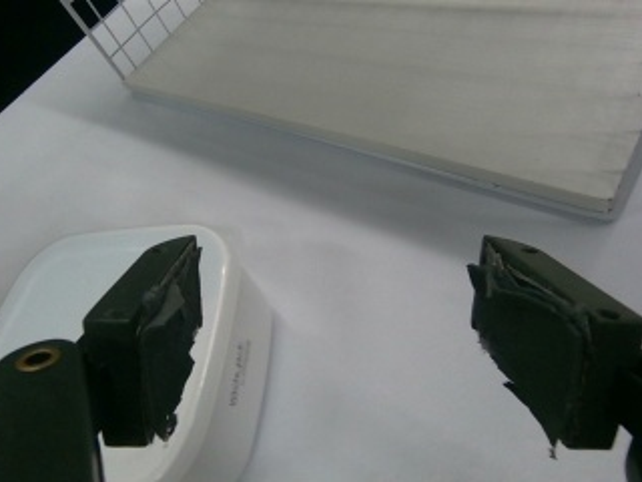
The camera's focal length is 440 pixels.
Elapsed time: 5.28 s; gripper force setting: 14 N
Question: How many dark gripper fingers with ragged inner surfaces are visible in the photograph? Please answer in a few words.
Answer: Two gripper fingers

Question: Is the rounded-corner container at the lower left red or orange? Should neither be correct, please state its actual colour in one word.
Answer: White

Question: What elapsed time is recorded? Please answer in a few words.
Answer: 5.28 s

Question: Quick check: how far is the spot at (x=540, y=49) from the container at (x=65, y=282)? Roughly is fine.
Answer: Just about 29 centimeters.

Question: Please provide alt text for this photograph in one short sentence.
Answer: A gripper with worn dark pads is positioned above a pale surface, near a rounded container and a flat board.

